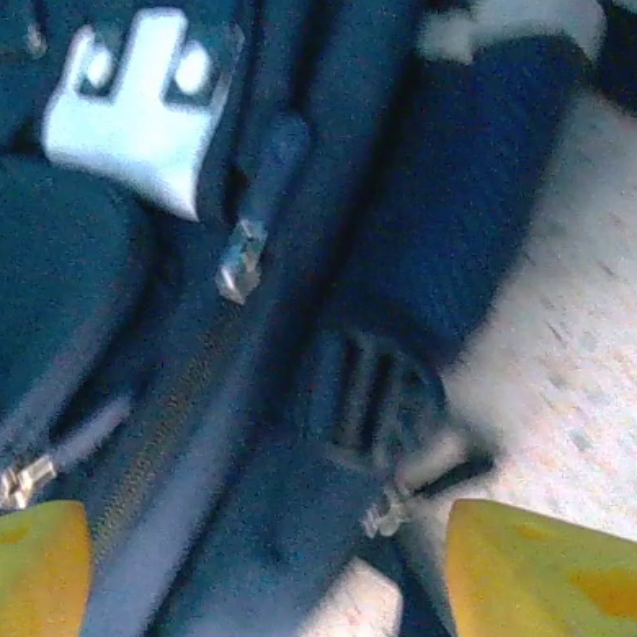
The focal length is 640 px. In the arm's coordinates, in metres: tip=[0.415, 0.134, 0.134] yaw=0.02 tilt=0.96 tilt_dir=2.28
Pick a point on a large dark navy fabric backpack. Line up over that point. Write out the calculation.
Large dark navy fabric backpack: at (260, 121)
Going straight down, the gripper lands at: (553, 485)
Error right in the picture ≈ -0.040 m
Error up in the picture ≈ 0.098 m
Picture right, in the arm's axes = (cos(yaw), sin(yaw)) = (cos(0.02), sin(0.02)) = (1.000, 0.020)
Picture up, in the arm's axes = (-sin(yaw), cos(yaw)) = (-0.020, 1.000)
Move = error right × picture right + error up × picture up = -0.040 × (1.000, 0.020) + 0.098 × (-0.020, 1.000) = (-0.042, 0.097) m
Goal = tip + move = (0.415, 0.134) + (-0.042, 0.097) = (0.373, 0.231) m
Distance to move = √((-0.042)² + 0.097²) = 0.106 m
Lined up before the move (within 0.02 m)? 0.106 ≥ 0.02, so no
